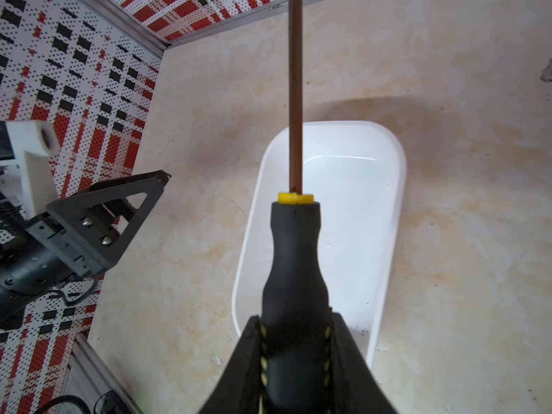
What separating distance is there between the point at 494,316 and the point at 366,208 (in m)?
0.14

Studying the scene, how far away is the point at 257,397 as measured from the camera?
83 millimetres

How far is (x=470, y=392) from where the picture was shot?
0.19 metres

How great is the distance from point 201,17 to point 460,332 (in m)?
0.67

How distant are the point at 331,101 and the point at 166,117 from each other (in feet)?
1.49

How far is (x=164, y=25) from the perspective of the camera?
0.57 metres

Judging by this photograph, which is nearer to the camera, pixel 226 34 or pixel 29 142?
pixel 29 142

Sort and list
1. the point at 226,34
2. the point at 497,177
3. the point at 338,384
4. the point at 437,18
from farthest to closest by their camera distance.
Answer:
1. the point at 226,34
2. the point at 437,18
3. the point at 497,177
4. the point at 338,384

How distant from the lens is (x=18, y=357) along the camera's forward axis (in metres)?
0.57

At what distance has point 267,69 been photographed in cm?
41.2

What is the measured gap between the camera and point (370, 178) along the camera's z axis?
26.5 centimetres

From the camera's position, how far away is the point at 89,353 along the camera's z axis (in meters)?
0.61

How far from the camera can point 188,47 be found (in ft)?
1.93

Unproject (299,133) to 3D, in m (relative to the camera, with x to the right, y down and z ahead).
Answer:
(0.009, -0.024, 0.082)

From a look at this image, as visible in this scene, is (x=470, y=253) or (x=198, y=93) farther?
(x=198, y=93)

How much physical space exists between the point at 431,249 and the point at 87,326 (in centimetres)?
84.0

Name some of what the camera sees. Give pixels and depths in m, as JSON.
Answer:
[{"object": "handle", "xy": [295, 268], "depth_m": 0.077}, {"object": "white bin", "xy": [354, 215], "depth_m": 0.271}]

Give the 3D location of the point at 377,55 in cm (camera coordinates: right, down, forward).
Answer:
(13.2, -18.3, 29.2)
